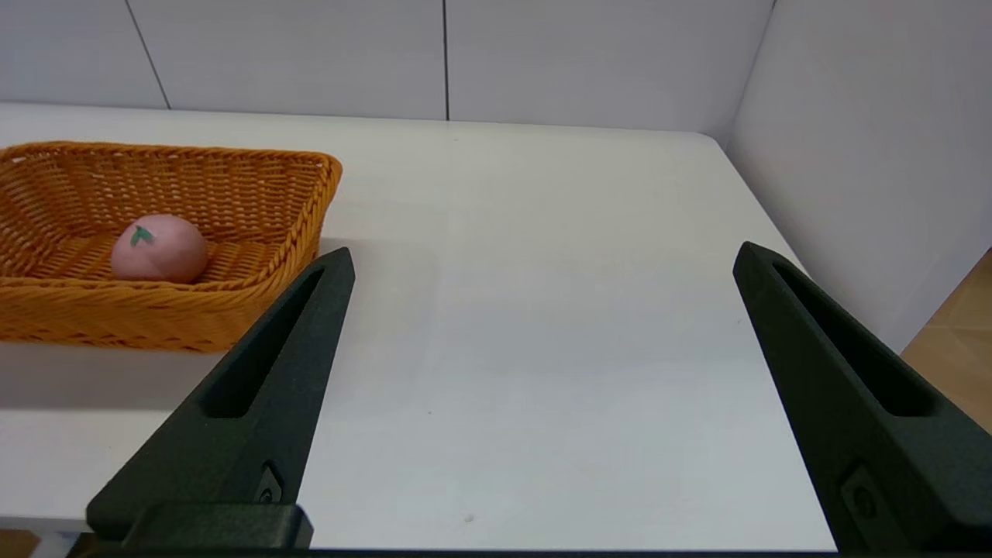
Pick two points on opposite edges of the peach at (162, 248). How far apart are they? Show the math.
Physical size ≈ 6.9 cm
Opposite edges: (113, 245), (206, 251)
Apparent size = √((206 - 113)² + (251 - 245)²) = 93 px
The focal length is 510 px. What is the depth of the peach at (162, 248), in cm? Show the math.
Distance = focal length · physical size / apparent size = 510 · 6.9 / 93 = 37.8 cm
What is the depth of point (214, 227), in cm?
44.2
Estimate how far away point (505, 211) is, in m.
0.504
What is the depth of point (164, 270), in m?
0.377
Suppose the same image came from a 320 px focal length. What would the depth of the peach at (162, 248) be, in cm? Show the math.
Distance = focal length · physical size / apparent size = 320 · 6.9 / 93 = 23.7 cm
